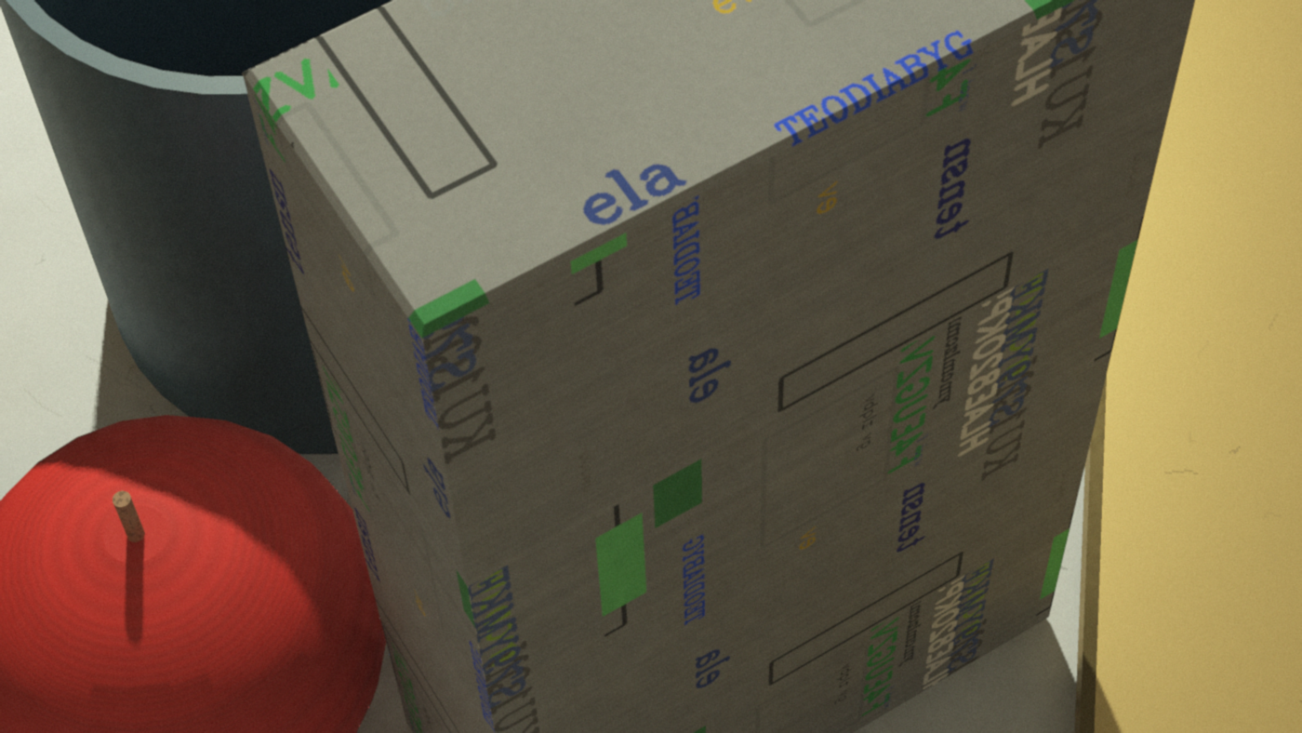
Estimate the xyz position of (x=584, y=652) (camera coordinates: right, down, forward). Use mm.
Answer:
(-8, 36, 327)

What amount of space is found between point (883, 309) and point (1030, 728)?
0.127 m

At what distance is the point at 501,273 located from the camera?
0.834ft

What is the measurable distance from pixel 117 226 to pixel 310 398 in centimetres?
4.5

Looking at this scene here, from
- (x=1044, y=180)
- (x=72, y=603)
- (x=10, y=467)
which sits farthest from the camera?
(x=10, y=467)

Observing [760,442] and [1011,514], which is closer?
[760,442]

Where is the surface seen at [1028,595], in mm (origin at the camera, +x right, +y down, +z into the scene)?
(58, 35, 402)

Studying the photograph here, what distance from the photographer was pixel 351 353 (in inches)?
11.47

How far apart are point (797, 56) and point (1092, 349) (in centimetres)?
9.2

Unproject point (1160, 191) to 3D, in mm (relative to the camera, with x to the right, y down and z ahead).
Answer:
(87, -30, 445)

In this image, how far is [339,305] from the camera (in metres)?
0.283

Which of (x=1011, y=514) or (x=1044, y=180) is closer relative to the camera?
(x=1044, y=180)

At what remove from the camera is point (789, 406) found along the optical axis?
0.307 m

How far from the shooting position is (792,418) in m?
0.310

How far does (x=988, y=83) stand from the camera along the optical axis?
0.901 ft

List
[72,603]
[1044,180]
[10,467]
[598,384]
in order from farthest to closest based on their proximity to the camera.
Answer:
[10,467]
[72,603]
[1044,180]
[598,384]

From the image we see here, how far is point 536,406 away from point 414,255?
0.026m

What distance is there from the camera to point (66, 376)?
0.445 meters

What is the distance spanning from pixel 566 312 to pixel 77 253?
217 millimetres

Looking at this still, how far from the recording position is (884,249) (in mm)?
290

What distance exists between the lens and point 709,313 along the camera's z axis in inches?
10.99

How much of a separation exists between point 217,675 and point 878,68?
144mm
